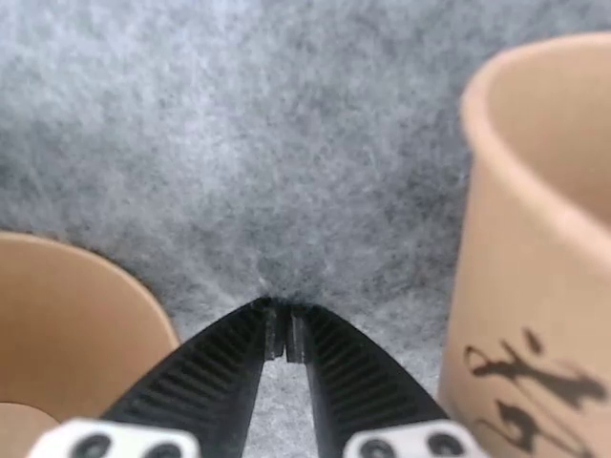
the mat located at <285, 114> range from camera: 15 cm.
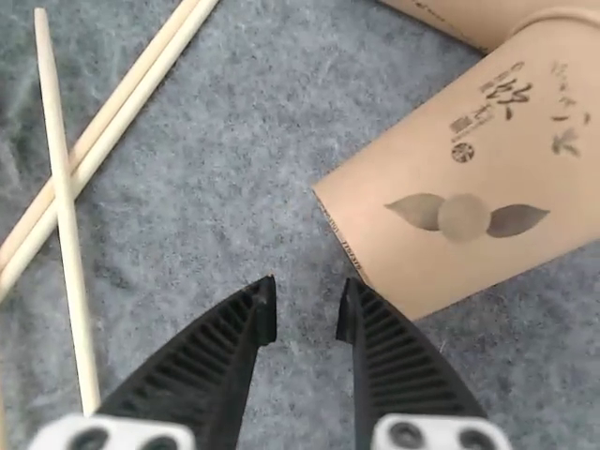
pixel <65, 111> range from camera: 17 cm.
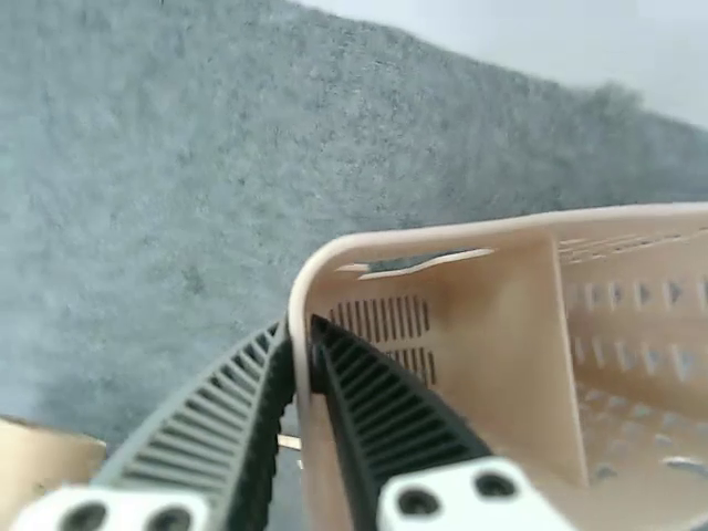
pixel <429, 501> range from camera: 7 cm.
